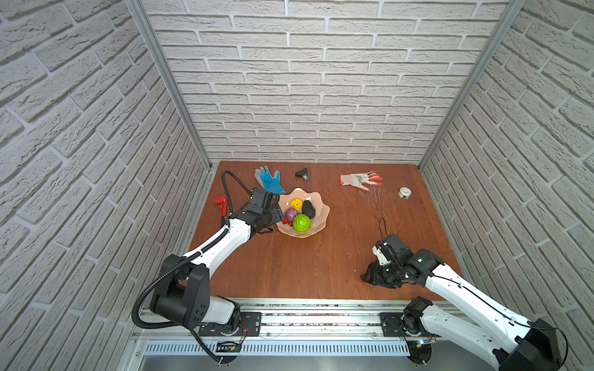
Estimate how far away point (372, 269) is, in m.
0.731
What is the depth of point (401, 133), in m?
1.140
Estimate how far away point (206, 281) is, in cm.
43.7
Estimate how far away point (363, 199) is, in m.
1.107
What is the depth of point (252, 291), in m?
0.827
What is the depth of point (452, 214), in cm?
103.4
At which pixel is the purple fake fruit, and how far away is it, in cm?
(291, 213), 98.1 cm
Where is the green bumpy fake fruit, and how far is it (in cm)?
(302, 222), 92.3 cm
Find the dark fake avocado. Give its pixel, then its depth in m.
(308, 209), 0.988 m
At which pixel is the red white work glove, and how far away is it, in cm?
(361, 180), 118.1 cm
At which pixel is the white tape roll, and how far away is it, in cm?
(404, 193), 110.6 cm
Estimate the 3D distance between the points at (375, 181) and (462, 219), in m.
0.407
